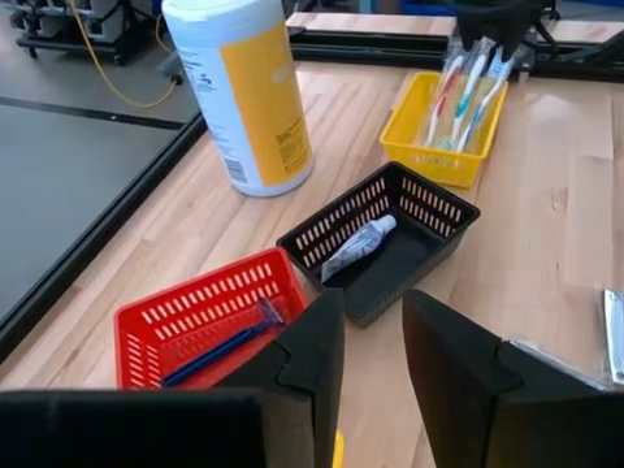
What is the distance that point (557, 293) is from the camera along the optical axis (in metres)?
0.361

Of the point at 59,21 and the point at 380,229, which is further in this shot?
the point at 59,21

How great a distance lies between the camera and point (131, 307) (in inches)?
14.14

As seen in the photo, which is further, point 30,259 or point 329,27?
point 30,259

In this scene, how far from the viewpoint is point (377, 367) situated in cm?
34.6

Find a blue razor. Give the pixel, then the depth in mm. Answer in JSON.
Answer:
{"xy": [225, 349], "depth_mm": 372}

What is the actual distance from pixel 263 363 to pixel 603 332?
14.49 inches

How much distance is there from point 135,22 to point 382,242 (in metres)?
3.182

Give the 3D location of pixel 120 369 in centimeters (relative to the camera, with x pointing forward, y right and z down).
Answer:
(32.1, -14.3, 10.2)

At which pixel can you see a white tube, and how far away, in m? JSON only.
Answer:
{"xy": [359, 245], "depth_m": 0.400}

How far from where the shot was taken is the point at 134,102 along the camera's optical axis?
100.83 inches

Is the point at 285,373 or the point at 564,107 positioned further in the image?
the point at 564,107

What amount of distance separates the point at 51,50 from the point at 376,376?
380.5 cm

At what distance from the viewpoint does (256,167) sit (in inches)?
18.52

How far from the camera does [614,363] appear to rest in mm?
309

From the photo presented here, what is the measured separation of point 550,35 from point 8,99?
3.258m

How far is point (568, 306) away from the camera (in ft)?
1.153

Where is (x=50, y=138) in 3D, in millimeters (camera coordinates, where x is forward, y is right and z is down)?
(2436, -1467, -536)

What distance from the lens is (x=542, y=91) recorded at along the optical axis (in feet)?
1.830
